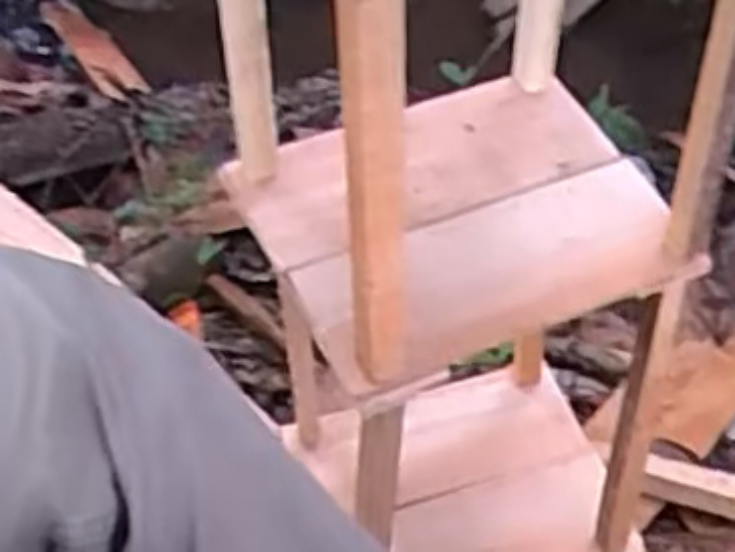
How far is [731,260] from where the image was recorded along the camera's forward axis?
4.103 ft

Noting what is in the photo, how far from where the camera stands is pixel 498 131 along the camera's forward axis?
0.81 meters

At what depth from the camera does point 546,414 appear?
3.464ft

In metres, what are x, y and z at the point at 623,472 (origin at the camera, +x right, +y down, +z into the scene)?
(0.190, 0.146, 0.895)

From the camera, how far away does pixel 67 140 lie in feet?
4.59

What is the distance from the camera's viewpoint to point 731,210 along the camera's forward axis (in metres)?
1.34

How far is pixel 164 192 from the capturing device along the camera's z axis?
4.404 ft

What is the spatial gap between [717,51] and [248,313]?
65.5 centimetres

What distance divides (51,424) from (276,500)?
10.9 centimetres

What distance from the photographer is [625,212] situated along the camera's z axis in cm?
76.7

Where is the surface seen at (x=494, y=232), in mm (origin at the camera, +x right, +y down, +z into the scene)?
(81, -27, 768)

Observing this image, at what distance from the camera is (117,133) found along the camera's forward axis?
1.41 m

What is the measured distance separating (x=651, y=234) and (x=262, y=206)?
0.25 meters

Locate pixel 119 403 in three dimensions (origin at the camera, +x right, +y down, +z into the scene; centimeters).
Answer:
(-8.3, 4.3, 43.1)

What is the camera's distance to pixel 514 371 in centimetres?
109.1

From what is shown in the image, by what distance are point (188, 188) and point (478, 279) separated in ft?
2.14
